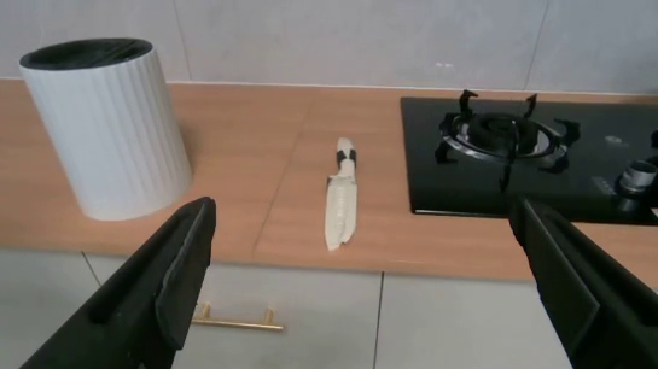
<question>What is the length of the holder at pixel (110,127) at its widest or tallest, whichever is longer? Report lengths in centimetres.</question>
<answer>22.9 cm</answer>
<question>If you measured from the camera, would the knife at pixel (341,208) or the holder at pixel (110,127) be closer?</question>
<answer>The holder</answer>
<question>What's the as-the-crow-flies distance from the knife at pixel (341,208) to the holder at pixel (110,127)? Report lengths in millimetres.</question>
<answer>289 mm</answer>
